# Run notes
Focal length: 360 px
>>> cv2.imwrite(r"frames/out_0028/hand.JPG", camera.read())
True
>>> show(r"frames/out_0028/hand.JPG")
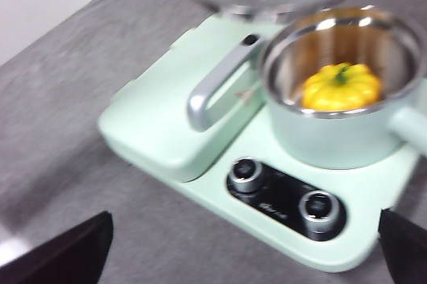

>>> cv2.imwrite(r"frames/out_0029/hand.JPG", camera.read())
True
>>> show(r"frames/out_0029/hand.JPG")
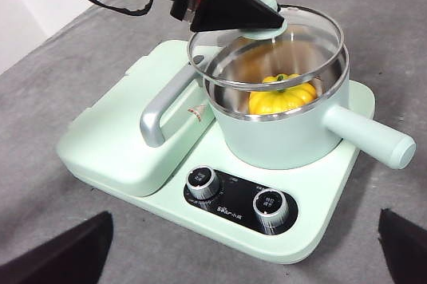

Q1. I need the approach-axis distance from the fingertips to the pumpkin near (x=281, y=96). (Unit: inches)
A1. ~11.1 inches.

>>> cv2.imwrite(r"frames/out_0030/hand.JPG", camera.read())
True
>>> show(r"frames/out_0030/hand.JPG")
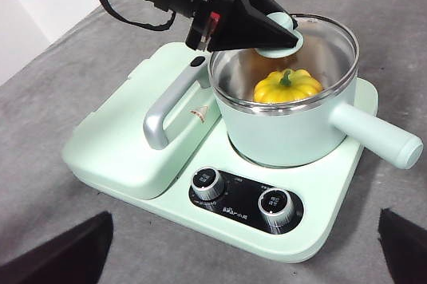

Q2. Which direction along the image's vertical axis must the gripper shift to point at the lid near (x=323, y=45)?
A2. Up.

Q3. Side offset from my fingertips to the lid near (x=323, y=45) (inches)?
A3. 3.3 inches right.

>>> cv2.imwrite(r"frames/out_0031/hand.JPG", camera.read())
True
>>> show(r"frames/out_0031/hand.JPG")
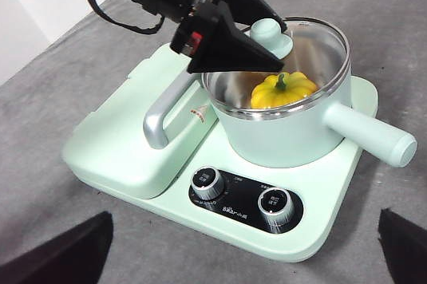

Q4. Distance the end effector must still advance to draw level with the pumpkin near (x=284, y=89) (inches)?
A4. ~11.4 inches.

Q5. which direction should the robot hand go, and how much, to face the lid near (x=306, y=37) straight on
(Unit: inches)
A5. 2.7 inches right, 1.2 inches up.

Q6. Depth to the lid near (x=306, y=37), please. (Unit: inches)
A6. ~15.8 inches.

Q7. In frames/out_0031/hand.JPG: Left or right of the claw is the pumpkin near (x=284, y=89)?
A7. Right.

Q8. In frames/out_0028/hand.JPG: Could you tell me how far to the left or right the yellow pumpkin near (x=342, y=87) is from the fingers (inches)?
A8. 3.8 inches right.

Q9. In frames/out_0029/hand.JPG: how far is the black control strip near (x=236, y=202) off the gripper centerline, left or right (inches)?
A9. 0.4 inches left.

